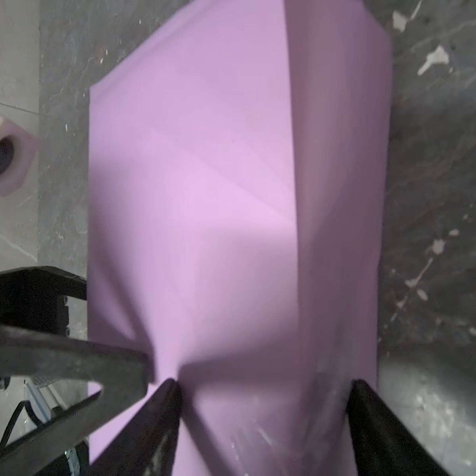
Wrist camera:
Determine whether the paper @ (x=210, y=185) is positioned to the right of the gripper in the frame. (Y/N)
N
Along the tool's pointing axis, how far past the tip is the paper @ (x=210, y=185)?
15 mm
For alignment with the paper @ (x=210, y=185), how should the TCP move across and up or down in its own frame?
left 15 mm and up 65 mm
